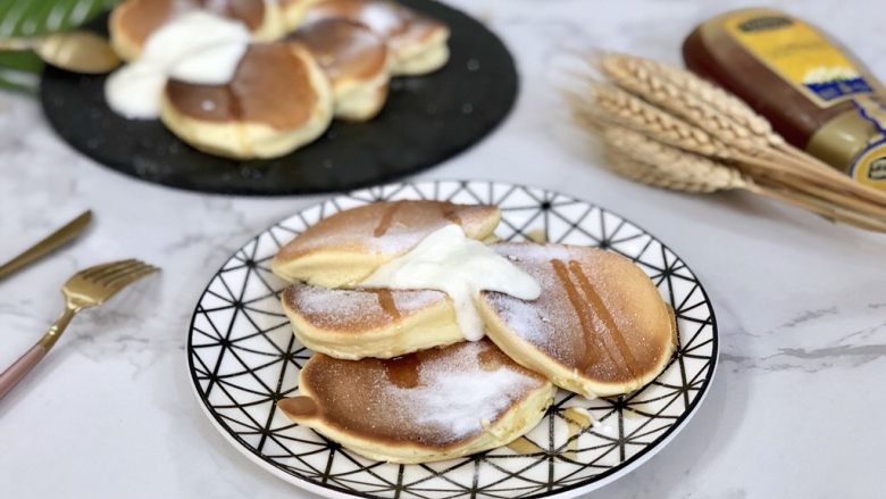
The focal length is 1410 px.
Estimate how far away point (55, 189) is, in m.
0.768
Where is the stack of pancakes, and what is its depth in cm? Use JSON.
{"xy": [426, 351], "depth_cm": 58.5}
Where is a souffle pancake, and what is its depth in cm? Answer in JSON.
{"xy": [421, 401], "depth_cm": 56.0}
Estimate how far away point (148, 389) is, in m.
0.623
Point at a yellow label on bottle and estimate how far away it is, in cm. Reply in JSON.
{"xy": [799, 56], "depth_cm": 74.6}
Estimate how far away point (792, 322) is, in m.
0.657
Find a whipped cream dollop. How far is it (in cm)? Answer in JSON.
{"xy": [457, 274], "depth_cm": 59.3}
